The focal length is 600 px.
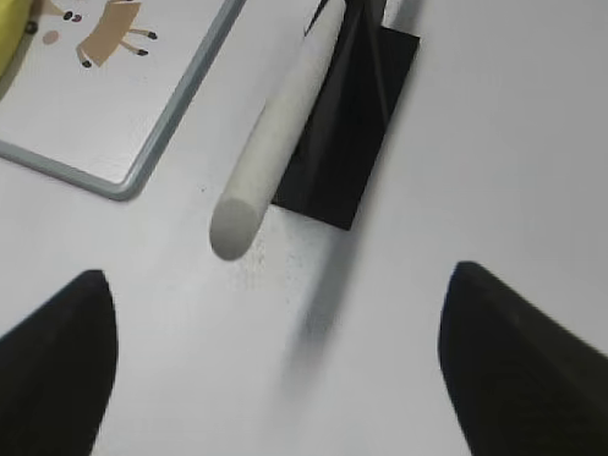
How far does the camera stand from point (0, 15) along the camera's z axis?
383 mm

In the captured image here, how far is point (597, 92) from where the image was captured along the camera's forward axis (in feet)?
1.329

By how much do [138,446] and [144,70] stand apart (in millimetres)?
237

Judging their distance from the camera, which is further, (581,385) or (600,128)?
(600,128)

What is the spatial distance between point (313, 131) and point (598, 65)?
242 mm

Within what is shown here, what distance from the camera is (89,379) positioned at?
106 mm

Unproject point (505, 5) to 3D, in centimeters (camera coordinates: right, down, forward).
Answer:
(14.4, -15.9, 42.7)

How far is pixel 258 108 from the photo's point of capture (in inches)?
15.77

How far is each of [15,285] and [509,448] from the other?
33.3cm

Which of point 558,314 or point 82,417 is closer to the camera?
point 82,417

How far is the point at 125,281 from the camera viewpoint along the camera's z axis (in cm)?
36.1

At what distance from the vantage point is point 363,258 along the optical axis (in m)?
0.368

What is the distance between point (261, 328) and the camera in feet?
1.160

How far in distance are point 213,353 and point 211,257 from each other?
57 mm

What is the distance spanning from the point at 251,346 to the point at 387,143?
0.511ft

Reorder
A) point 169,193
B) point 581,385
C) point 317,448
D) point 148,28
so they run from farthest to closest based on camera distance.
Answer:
point 148,28 > point 169,193 > point 317,448 > point 581,385

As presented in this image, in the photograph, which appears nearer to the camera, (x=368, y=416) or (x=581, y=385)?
(x=581, y=385)

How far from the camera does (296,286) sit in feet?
1.187

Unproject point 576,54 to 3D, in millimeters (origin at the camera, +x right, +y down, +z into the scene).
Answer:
(187, -120, 414)

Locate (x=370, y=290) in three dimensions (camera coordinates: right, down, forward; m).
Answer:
(0.039, 0.037, 0.362)

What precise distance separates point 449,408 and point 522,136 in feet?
0.588

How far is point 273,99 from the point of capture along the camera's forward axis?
0.238 m

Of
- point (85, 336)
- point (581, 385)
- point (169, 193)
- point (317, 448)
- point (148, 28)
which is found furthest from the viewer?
point (148, 28)
